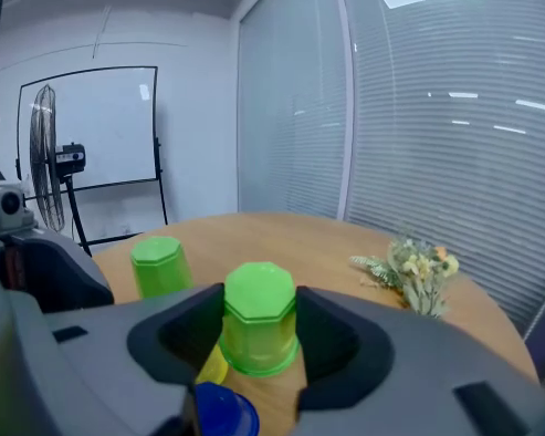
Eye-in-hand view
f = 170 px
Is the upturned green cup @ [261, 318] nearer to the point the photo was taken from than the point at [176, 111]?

Yes

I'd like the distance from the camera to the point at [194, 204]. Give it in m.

About 1.473 metres

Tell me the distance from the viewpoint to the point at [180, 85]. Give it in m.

About 1.082 metres

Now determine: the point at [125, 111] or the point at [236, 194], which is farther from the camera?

The point at [236, 194]

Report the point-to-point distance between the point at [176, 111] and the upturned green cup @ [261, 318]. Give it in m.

About 1.667 metres

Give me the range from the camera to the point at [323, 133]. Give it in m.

About 0.704 metres

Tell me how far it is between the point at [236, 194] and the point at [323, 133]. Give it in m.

About 1.066 metres

